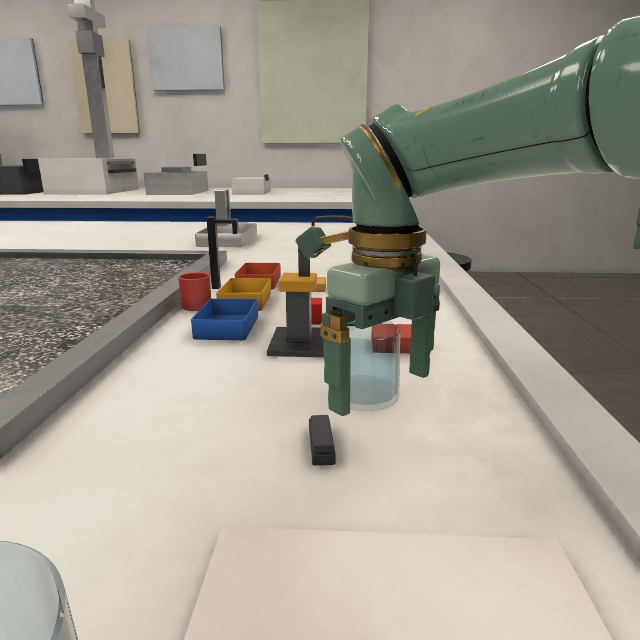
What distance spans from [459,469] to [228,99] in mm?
5093

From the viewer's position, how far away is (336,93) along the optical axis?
4774 mm

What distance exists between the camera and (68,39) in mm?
4805

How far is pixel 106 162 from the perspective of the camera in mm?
4145

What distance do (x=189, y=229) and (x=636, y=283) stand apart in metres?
4.533

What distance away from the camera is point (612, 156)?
24.3cm

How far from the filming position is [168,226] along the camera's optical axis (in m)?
2.343

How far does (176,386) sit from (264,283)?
1.669ft

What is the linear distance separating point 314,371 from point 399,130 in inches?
18.24

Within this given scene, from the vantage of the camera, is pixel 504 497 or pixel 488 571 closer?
pixel 488 571

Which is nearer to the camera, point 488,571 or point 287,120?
point 488,571

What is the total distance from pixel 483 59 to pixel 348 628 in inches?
209.99

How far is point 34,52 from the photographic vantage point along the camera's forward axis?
483.8cm

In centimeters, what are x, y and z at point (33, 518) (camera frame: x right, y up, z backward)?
(-26.8, -18.6, -45.6)

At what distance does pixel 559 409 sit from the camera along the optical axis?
610mm

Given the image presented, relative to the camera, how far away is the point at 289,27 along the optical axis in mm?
4614

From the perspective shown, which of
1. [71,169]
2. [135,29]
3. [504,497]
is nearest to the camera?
[504,497]

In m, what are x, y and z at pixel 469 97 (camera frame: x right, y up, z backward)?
(0.098, 0.145, -0.318)

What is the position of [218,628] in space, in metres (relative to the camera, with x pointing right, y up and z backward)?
(-0.070, -0.212, -0.336)

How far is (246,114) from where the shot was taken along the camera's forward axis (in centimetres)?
493.6

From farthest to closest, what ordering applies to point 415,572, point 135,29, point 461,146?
point 135,29
point 415,572
point 461,146

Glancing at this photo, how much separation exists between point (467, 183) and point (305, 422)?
37.7 centimetres

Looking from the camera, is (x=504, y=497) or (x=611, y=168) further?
(x=504, y=497)
